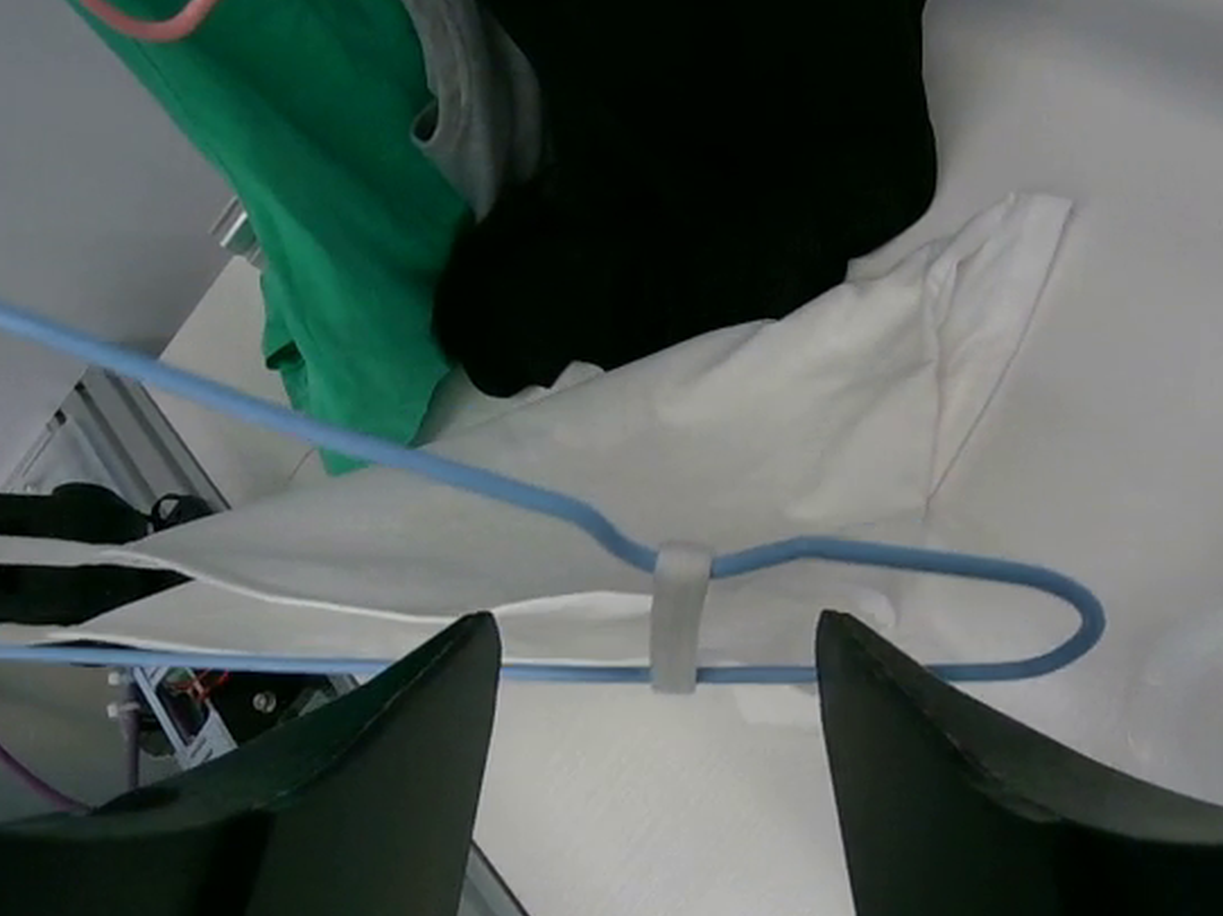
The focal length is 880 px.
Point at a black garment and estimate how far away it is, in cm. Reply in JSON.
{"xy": [740, 127], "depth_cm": 38.3}
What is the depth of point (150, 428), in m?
0.678
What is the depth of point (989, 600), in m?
0.381
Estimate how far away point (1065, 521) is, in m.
0.376
